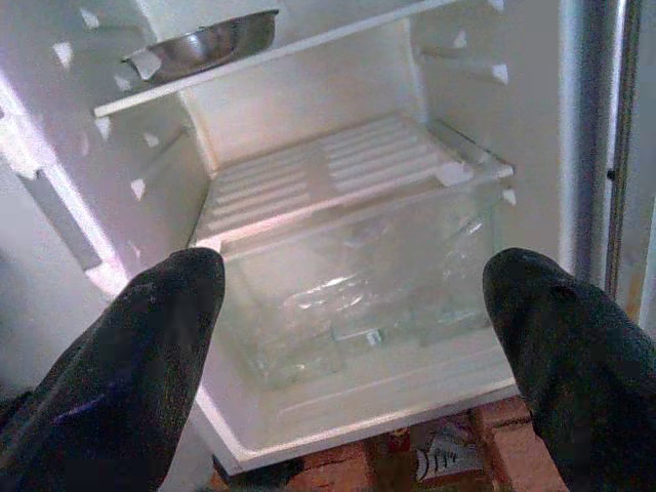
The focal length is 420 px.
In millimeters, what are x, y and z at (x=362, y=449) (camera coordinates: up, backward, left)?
(-257, -524, -38)

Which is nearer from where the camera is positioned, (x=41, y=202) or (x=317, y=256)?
(x=41, y=202)

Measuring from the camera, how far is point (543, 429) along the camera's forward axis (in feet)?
0.251

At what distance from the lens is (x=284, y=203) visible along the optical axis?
46.0cm

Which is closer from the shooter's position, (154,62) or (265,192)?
(154,62)

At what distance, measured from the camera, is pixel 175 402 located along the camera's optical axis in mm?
73

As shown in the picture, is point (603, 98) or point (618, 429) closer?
point (618, 429)

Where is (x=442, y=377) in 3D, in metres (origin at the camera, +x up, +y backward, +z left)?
(-0.163, -0.514, -0.136)

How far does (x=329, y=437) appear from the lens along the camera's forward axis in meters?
0.500

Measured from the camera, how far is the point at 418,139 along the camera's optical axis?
1.590 feet

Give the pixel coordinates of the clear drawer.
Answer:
(349, 276)

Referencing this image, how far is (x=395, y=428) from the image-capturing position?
507 mm

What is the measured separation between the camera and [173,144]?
21.33 inches

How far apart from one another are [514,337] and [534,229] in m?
0.367

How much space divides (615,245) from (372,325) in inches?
11.68

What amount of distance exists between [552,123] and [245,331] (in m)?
0.429

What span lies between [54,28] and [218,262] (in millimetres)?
399

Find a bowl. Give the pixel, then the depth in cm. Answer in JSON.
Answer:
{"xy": [204, 40], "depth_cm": 35.9}

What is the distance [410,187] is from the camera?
0.431m
